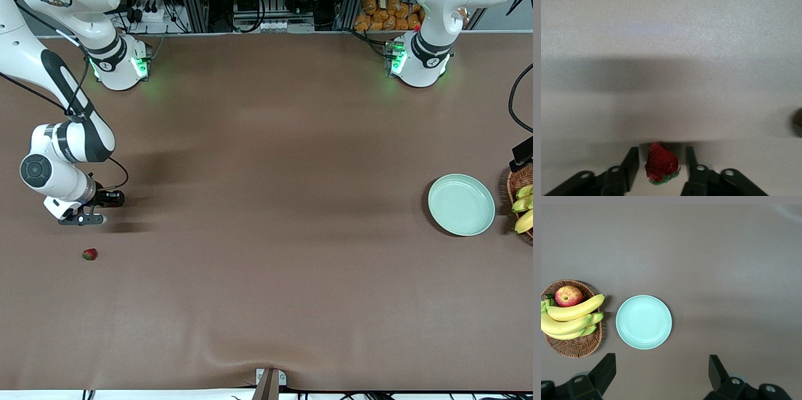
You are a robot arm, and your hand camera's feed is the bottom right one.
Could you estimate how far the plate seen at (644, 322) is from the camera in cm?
58.0

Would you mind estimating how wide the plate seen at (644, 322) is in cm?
20.0

